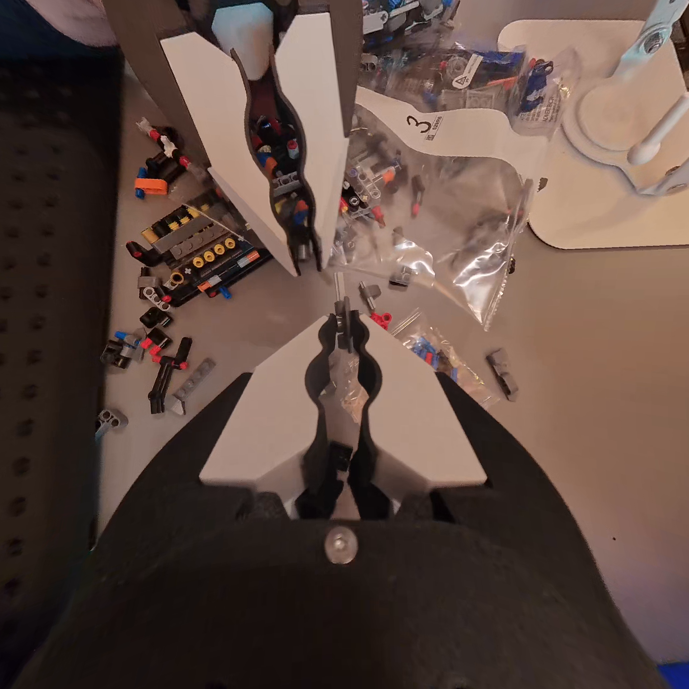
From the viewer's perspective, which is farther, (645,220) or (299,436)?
(645,220)

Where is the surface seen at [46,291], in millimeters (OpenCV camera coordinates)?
(-194, -34, 188)

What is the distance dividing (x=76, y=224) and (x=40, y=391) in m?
0.114

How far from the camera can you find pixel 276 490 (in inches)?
2.57

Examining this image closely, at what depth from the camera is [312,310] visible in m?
0.219

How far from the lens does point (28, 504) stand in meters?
0.167

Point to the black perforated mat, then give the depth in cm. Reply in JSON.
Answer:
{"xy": [45, 298], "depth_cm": 18.7}

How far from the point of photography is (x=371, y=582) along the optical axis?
4.5 cm

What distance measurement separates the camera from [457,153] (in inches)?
8.02

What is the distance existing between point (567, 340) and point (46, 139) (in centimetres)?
41.2

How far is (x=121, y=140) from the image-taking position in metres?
0.234

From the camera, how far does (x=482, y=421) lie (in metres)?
0.078

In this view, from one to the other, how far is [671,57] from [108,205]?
1.672 ft

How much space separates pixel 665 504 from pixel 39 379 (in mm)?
427

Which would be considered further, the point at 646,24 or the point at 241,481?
the point at 646,24

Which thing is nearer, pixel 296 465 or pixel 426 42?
pixel 296 465

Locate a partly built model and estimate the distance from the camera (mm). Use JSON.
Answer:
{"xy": [201, 246], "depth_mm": 197}

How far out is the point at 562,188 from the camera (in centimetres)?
24.2

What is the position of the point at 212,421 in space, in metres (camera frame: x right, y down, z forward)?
(-0.035, 0.020, 0.077)
